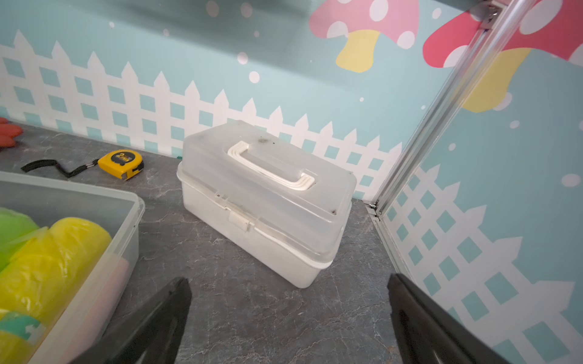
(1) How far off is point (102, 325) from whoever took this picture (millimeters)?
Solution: 203 millimeters.
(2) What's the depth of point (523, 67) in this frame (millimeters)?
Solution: 321 millimeters.
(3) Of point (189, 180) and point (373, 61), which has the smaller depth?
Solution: Point (189, 180).
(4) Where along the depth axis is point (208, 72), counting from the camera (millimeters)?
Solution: 419 millimeters.
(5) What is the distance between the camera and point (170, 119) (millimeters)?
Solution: 464 millimeters.
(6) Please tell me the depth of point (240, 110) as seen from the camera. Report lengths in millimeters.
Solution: 459 millimeters.
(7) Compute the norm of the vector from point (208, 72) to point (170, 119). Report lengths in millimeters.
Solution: 137 millimeters.
